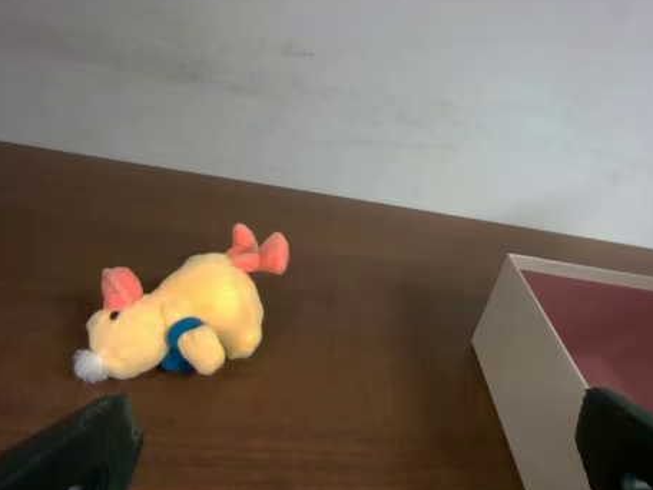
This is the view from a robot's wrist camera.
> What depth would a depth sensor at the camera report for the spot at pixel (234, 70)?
Around 55.2 cm.
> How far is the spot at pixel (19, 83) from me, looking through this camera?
Around 56.1 cm.
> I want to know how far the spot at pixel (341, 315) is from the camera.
Around 40.4 cm.
